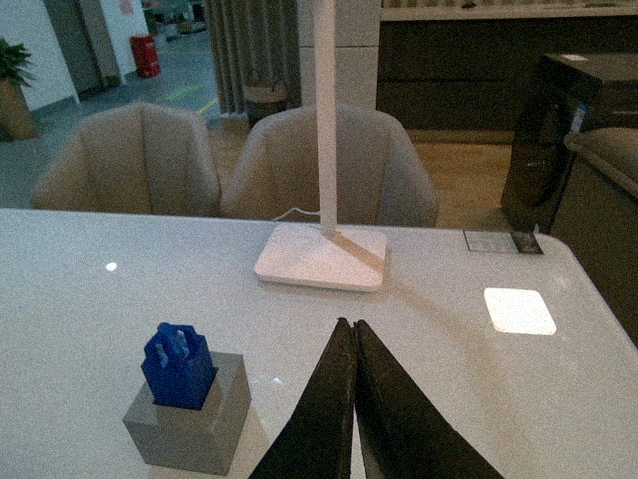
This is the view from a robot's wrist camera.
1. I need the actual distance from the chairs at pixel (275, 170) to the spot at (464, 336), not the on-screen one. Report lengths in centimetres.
57.3 centimetres
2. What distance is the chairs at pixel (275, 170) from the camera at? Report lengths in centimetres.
93.4 centimetres
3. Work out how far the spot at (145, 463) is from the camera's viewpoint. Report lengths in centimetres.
40.7 centimetres
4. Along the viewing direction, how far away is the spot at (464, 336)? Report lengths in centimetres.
55.9 centimetres
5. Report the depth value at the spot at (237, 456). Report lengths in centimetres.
41.3 centimetres
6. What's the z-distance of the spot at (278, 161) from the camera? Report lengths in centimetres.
92.9 centimetres
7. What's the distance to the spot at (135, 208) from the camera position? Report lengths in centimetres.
105.9 centimetres
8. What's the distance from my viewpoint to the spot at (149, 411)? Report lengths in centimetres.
37.1 centimetres
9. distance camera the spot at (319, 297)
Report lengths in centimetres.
63.6 centimetres
